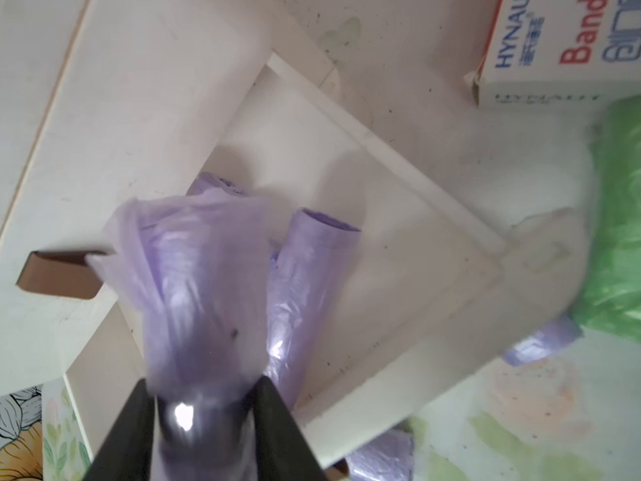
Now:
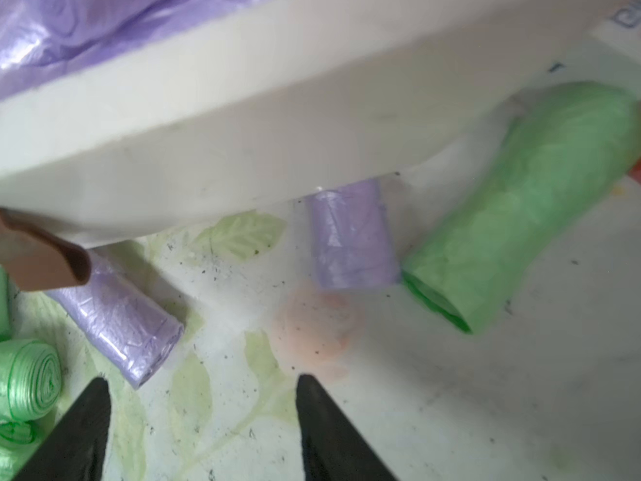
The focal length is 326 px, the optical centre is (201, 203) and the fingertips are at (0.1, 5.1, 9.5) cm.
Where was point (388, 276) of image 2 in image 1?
[569, 331]
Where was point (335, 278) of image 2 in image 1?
[526, 350]
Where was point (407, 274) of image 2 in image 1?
[585, 323]
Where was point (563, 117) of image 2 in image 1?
[633, 139]
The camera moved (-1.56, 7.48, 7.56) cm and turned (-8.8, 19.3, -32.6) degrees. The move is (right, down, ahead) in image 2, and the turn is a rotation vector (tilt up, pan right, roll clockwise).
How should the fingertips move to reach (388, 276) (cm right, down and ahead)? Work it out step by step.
In image 1: (569, 331)
Lens distortion: small, but non-square pixels can throw off triangulation
Depth by eye ≈ 14.3 cm
Right of the camera ≈ 8.2 cm
Down from the camera ≈ 3.0 cm
From the fingertips = (right, down, depth) - fingertips = (8.2, 3.0, 14.3) - (0.1, 5.1, 9.5) = (8.1, -2.1, 4.8) cm
Between the fingers? no
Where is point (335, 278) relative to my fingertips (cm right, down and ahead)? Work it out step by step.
In image 1: (526, 350)
Lens distortion: small
With the camera's turn undone = (526, 350) rotated by (8.8, -19.3, 32.6) degrees = (268, 363)
Parallax in y = 363 - 278 = 85 px
Pixels from centre = 363 - 203 = 160 px
Depth = (focal length × move down - pixels from centre × move ahead) / parallax = (326 × 7.48 - 160 × 7.56) / 85 = (2438.48 - 1209.6) / 85 = 1228.88 / 85 = 14.5 cm
Right of the camera ≈ 5.9 cm
Down from the camera ≈ 3.1 cm
From the fingertips = (right, down, depth) - fingertips = (5.9, 3.1, 14.5) - (0.1, 5.1, 9.5) = (5.8, -2.0, 5.0) cm
Between the fingers? no
